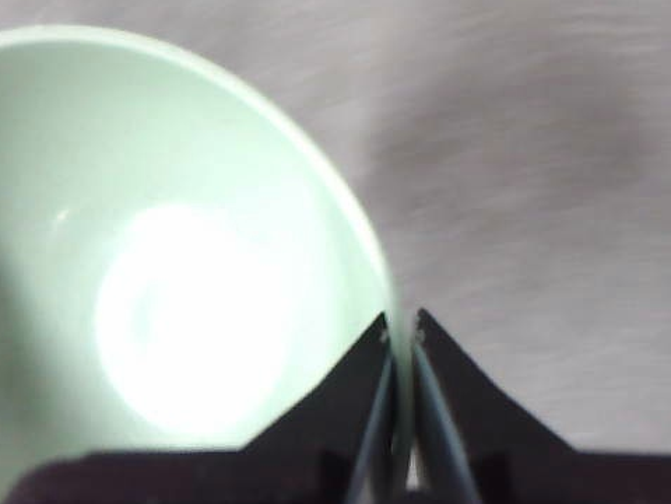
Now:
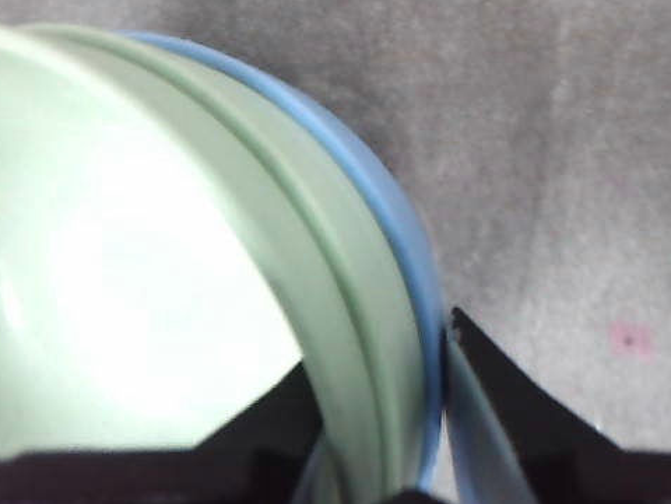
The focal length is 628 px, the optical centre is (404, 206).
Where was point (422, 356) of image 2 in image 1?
moved
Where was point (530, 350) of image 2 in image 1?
out of view
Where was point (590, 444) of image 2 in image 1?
on the gripper
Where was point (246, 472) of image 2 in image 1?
on the gripper
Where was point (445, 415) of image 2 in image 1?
on the gripper
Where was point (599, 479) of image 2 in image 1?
on the gripper
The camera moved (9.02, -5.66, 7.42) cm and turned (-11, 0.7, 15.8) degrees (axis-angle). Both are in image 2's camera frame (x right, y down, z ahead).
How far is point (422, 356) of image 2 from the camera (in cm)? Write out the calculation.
Same point in image 1: it moved, so can't triangulate
Estimated depth ≈ 11.7 cm
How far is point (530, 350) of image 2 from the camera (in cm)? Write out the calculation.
Same point in image 1: out of view, so can't triangulate
Estimated depth ≈ 18.1 cm
